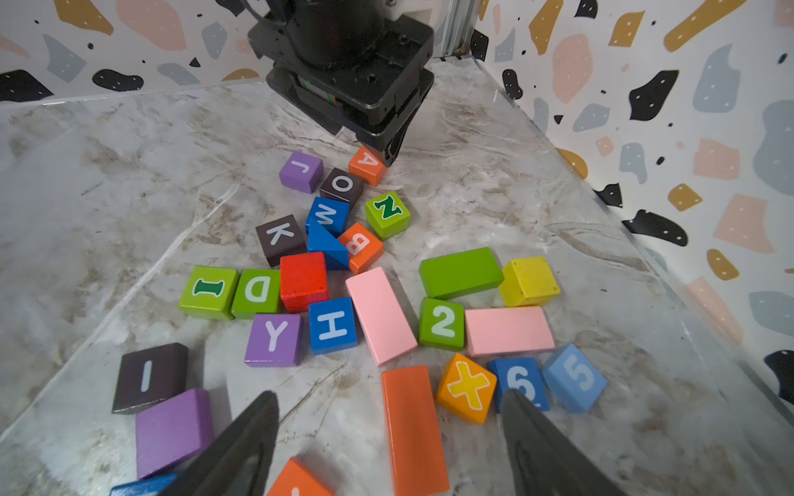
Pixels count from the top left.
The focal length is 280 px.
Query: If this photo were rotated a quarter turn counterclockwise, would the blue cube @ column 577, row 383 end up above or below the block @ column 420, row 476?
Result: Above
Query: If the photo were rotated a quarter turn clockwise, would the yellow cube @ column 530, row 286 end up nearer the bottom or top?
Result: Bottom
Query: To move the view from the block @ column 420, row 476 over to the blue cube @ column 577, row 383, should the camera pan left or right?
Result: Right
